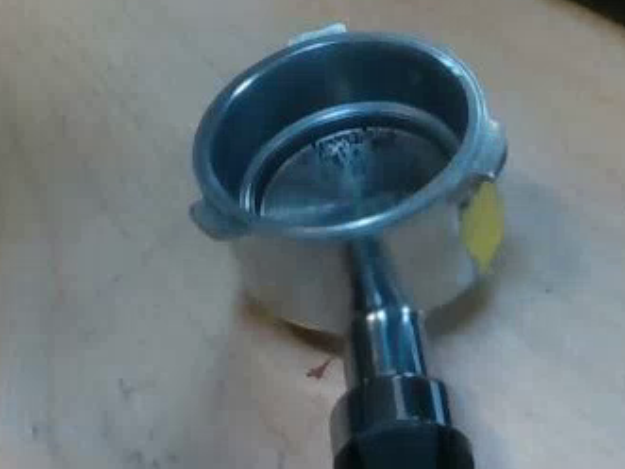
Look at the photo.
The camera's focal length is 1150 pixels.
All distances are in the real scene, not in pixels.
How far are the spot at pixel (116, 227) and the spot at pixel (337, 150) from each other?

The distance of the spot at pixel (116, 227) from the spot at pixel (337, 150) is about 58 mm.

nearer the camera? the spot at pixel (116, 227) or the spot at pixel (388, 415)

In the depth comparison of the spot at pixel (116, 227) and the spot at pixel (388, 415), the closer one is the spot at pixel (388, 415).

Assess if the spot at pixel (267, 466) is at a larger distance from the camera than the spot at pixel (112, 241). Reply YES or NO.

NO

